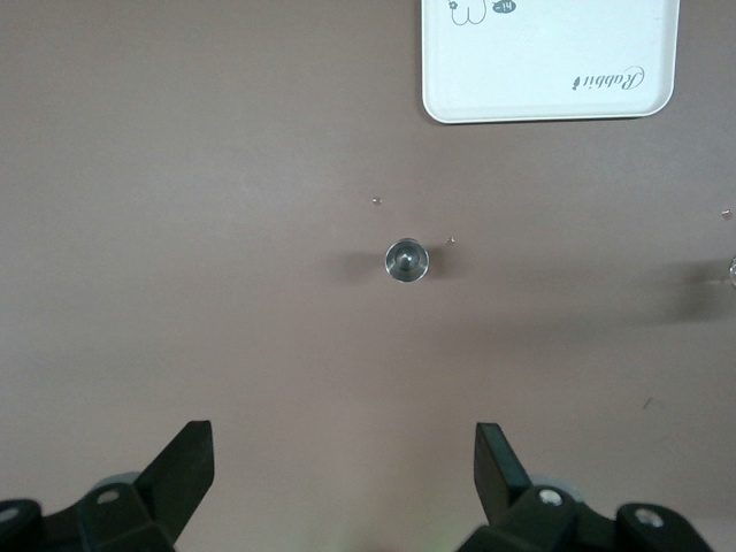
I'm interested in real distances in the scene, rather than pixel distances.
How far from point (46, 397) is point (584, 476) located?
80.3 cm

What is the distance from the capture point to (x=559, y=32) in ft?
1.820

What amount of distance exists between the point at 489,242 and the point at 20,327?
2.265 ft

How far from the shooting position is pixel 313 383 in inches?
25.16

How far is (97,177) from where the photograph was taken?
0.617 meters

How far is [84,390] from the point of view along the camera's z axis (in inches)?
26.04

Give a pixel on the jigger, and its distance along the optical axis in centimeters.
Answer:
(406, 261), 59.4 centimeters

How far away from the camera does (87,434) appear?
26.43 inches

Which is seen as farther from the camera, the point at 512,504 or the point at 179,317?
the point at 179,317

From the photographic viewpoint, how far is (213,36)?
581 millimetres

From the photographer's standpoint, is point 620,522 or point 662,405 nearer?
point 620,522

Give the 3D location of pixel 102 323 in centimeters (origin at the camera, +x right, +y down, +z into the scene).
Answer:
(-39.2, 6.2, 64.5)

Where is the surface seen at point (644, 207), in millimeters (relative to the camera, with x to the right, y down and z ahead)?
(357, -96, 579)

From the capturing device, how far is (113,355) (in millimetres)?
651

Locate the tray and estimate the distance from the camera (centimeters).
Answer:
(549, 61), 56.0 centimeters

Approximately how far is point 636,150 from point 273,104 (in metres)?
0.477

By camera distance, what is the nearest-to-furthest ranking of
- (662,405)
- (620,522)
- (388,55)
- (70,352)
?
(620,522) → (388,55) → (662,405) → (70,352)

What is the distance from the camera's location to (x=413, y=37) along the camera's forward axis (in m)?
0.567

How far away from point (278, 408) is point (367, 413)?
0.129 m
